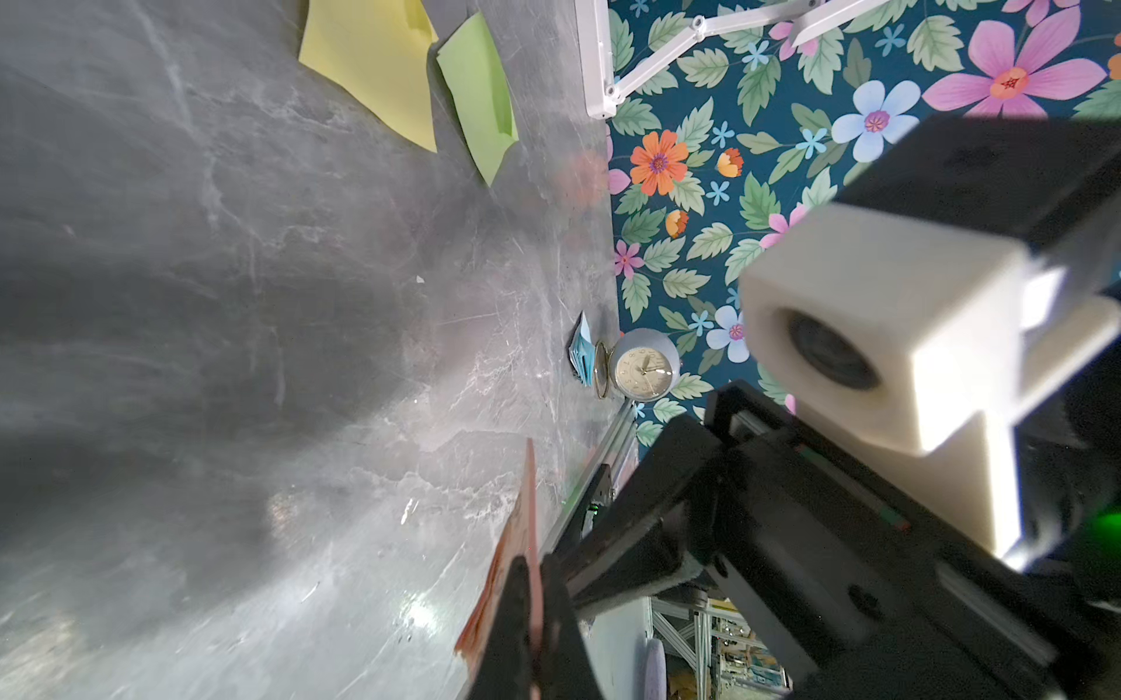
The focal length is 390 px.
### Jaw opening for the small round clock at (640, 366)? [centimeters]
Close to 9 centimeters.

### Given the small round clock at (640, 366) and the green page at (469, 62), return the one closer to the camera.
The green page is closer.

